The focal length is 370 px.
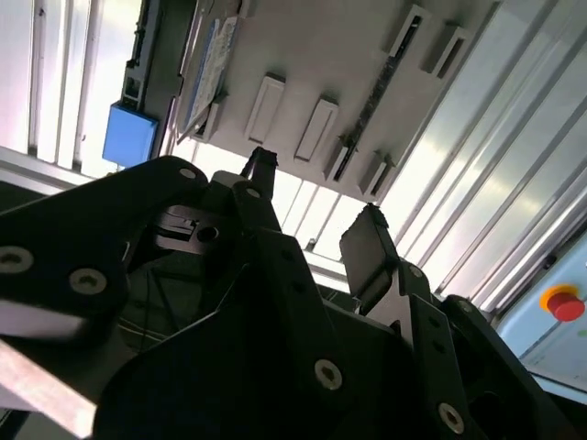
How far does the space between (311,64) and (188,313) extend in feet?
4.31

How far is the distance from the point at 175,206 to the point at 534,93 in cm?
33.1

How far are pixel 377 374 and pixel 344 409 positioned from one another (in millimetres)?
23

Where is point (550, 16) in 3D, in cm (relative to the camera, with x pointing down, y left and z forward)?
(-15.5, -19.9, 27.6)

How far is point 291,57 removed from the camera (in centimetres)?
28.3

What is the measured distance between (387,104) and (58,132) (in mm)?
292

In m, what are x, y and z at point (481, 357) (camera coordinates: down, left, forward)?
(0.039, -0.053, 0.100)

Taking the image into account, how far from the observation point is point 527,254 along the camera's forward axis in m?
0.39

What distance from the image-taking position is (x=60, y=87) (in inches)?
12.02

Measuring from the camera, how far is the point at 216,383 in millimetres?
62

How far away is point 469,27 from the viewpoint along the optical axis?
27.5 cm

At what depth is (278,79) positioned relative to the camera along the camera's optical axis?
287 mm

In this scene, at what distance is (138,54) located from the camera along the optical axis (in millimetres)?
150

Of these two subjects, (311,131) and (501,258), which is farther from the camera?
(501,258)

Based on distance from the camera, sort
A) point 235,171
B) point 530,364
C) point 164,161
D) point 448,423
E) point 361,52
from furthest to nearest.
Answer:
point 530,364 > point 235,171 > point 361,52 > point 164,161 > point 448,423

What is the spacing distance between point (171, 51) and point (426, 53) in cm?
21.2

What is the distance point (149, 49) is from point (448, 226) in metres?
0.32

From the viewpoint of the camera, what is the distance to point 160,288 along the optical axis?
1334 mm

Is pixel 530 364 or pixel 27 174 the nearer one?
pixel 27 174

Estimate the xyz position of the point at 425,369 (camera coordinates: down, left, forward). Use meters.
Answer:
(0.032, -0.028, 0.076)

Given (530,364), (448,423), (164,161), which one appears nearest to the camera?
(448,423)

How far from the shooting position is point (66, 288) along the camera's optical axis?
5.9 centimetres

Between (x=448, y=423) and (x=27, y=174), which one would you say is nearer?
(x=448, y=423)
